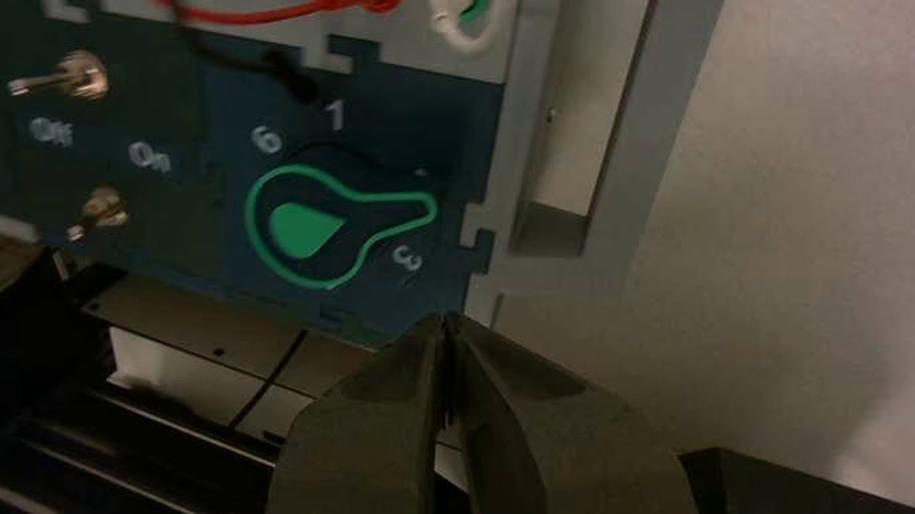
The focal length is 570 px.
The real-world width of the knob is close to 6 cm.
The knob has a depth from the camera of 17 cm.
